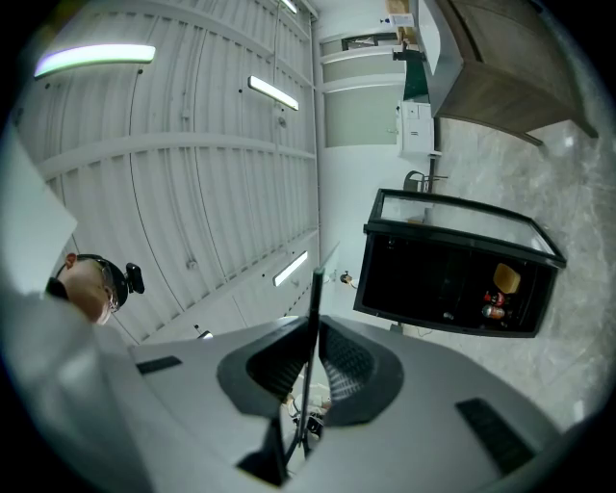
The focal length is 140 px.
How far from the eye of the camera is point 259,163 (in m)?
2.098

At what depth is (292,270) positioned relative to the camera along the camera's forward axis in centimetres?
286.7

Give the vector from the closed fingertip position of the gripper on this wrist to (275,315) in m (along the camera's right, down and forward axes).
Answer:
(-0.884, 1.585, 3.099)

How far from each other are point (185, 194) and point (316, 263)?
3.732 metres

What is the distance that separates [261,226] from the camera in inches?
95.29

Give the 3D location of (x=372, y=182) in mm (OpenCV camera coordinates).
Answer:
(1334, -1431, 2972)

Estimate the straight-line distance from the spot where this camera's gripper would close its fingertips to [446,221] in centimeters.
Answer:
69.2

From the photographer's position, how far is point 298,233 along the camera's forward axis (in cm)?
353.0

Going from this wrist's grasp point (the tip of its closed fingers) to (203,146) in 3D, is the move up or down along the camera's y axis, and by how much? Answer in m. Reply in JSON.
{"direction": "up", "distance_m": 1.238}

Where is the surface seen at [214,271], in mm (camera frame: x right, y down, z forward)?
(-1352, 337, 1747)

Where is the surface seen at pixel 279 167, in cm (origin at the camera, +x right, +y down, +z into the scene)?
(-63.8, -150.4, 252.1)

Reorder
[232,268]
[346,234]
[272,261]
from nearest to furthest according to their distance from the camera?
[232,268], [272,261], [346,234]

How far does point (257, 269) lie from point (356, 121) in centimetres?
375.3

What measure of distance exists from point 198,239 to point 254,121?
1.952 m

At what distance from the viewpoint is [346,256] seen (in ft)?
12.903

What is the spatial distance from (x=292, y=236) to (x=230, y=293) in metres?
1.835

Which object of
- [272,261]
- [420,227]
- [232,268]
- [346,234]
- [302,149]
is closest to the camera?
[420,227]

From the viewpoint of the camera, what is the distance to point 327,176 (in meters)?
3.418

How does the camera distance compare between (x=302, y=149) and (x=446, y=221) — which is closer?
(x=446, y=221)

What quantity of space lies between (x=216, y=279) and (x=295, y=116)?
353.2 centimetres

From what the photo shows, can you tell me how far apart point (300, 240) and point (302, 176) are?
1.514m

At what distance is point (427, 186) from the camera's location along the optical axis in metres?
2.325

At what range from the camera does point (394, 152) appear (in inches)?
99.90

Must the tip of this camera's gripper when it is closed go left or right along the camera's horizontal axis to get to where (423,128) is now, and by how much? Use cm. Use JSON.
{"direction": "right", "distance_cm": 198.2}

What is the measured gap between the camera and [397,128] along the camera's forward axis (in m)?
2.292

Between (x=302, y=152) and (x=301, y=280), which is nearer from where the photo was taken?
(x=302, y=152)

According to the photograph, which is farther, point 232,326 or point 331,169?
point 331,169
